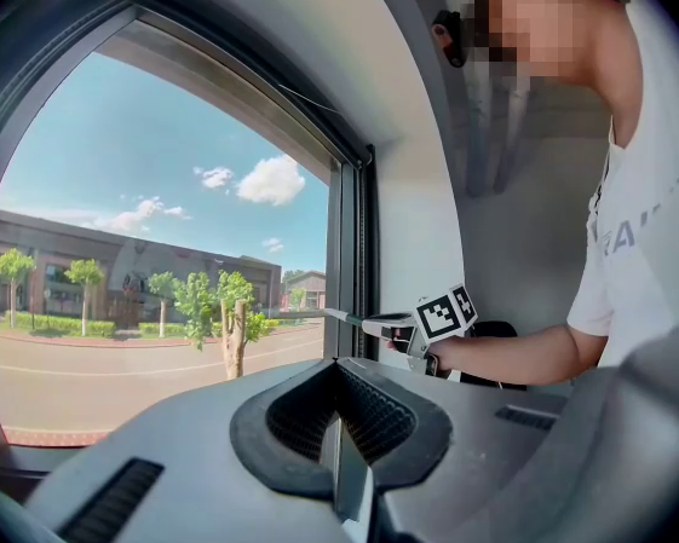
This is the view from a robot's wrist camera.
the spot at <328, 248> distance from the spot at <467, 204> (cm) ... 143.2
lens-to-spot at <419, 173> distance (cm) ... 56.2
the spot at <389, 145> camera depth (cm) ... 63.3
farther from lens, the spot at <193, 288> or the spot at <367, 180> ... spot at <367, 180>
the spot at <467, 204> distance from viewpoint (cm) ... 133.5
